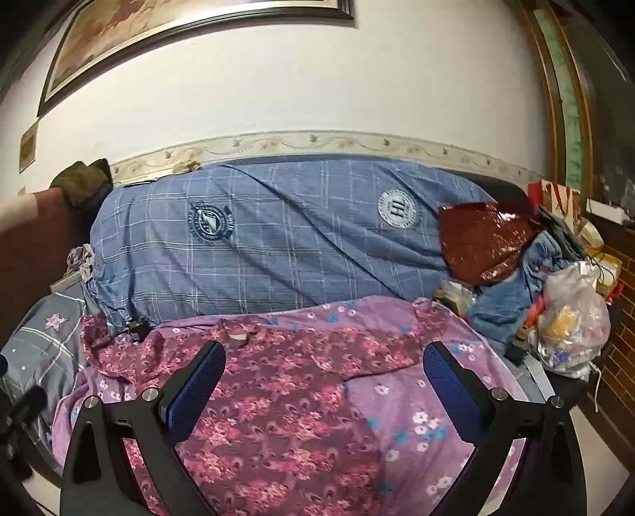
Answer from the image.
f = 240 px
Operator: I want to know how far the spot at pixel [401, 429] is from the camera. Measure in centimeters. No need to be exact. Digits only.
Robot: 35
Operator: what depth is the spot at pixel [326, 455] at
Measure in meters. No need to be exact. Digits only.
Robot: 0.31
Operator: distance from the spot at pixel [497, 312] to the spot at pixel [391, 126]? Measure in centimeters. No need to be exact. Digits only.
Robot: 81
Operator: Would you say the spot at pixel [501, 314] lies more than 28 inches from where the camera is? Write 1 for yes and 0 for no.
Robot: 0
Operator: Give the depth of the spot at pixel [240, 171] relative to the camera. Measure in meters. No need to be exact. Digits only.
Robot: 0.66
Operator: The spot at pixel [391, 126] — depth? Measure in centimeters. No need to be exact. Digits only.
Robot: 86
